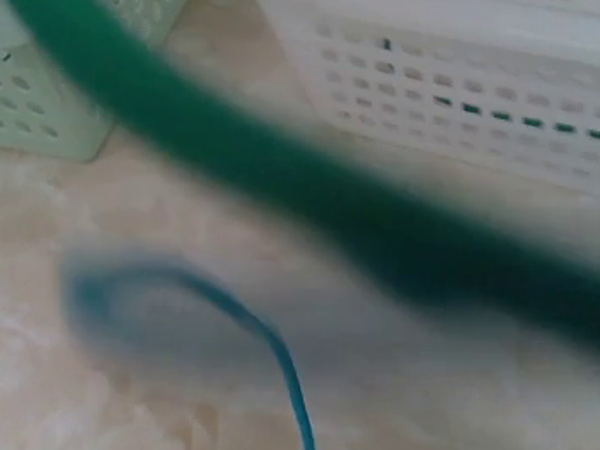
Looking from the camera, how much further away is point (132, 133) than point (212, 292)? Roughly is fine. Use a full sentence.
The depth of point (132, 133) exceeds that of point (212, 292) by 55mm.
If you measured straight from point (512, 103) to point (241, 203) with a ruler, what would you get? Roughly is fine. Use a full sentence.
Point (241, 203) lies at a distance from point (512, 103) of about 115mm.
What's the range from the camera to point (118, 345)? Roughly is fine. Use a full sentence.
Point (118, 345) has a depth from the camera of 252mm.
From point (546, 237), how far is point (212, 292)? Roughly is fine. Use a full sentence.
distance from point (546, 237) to point (212, 292) is roughly 131mm
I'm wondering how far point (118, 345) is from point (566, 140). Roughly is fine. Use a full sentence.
The distance of point (566, 140) from point (118, 345) is about 179mm.
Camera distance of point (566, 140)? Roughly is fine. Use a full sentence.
Point (566, 140) has a depth from the camera of 243mm.
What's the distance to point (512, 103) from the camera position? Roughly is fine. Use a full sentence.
Along the camera's viewing axis, point (512, 103) is 234mm out.
